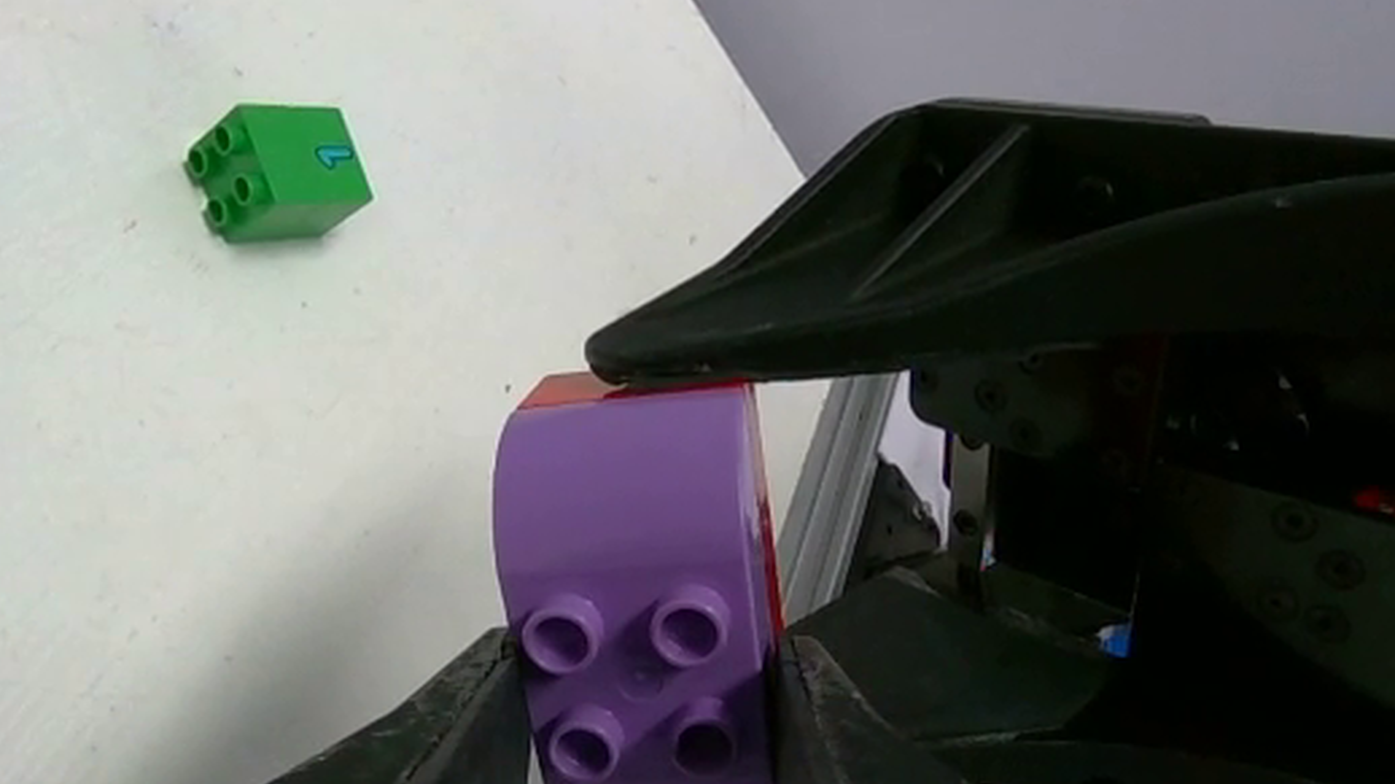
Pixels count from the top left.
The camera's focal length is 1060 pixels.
the depth move for the purple brick at column 636, row 567 to reach the green cube at column 276, row 171, relative to the camera, is farther
the on-screen vertical direction for getting the green cube at column 276, row 171 to the purple brick at column 636, row 567 is down
To place the purple brick at column 636, row 567 at the green cube at column 276, row 171, the robot would have to move it horizontally to the left in the image.
